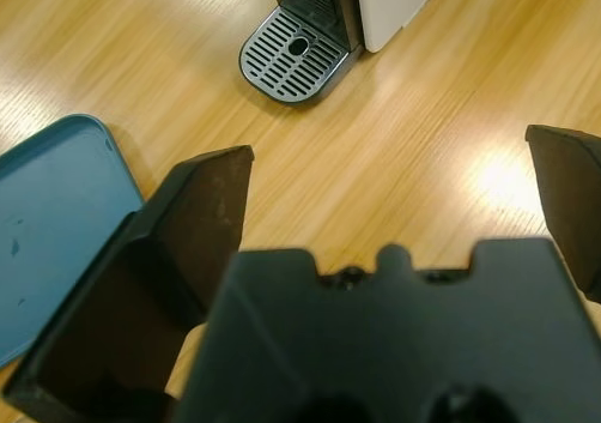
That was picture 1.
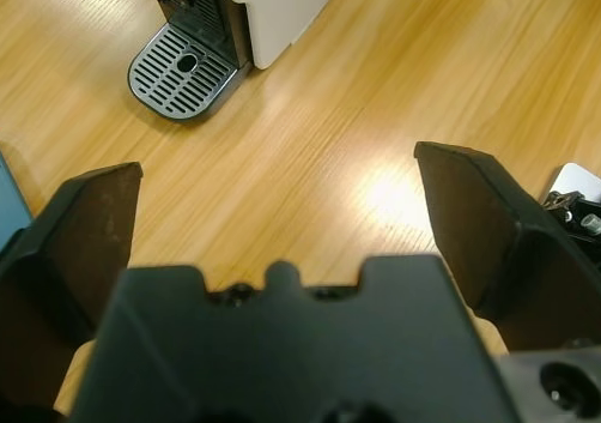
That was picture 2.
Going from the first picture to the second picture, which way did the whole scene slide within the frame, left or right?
left
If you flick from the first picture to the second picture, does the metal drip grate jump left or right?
left
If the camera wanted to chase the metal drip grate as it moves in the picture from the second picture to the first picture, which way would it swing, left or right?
right
